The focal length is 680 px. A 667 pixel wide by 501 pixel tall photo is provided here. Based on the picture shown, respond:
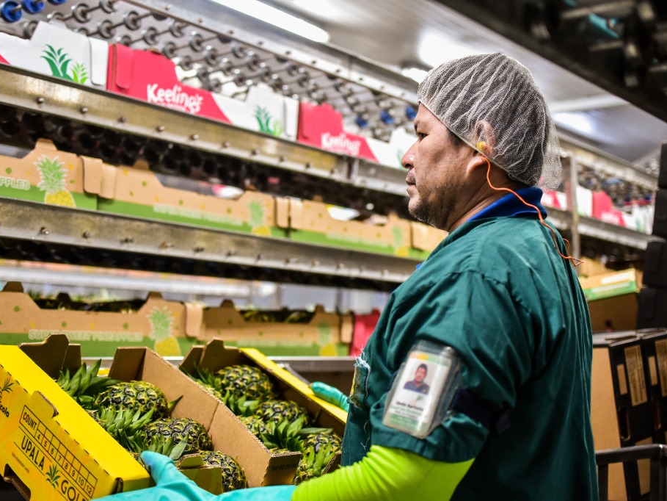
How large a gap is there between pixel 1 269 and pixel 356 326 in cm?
480

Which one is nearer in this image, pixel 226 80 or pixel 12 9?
pixel 12 9

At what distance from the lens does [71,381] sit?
6.21 feet

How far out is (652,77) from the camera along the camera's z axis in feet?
4.03

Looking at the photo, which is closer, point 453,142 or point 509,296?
point 509,296

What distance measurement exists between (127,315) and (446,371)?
182cm

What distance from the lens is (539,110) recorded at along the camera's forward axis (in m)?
1.53

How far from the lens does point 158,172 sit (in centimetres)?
349

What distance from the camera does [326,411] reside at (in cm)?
212

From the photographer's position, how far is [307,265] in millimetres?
3245

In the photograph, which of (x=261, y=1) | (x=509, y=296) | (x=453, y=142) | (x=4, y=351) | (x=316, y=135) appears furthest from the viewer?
(x=261, y=1)

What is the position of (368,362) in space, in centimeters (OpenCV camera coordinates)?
(7, 23, 138)

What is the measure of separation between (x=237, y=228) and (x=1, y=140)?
1111mm

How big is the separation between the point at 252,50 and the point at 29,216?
2039 millimetres

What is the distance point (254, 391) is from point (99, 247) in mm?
844

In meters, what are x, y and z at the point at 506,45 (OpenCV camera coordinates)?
(1.63, -1.93, 6.46)

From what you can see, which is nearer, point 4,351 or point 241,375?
point 4,351

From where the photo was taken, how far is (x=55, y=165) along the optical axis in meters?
2.48

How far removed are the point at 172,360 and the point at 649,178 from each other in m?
5.17

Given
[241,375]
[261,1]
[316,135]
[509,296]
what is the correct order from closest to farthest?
[509,296]
[241,375]
[316,135]
[261,1]

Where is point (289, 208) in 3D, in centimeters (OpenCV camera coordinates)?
(-21, -19, 320)

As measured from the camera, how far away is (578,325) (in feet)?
4.83

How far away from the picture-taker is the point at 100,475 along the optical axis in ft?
4.56
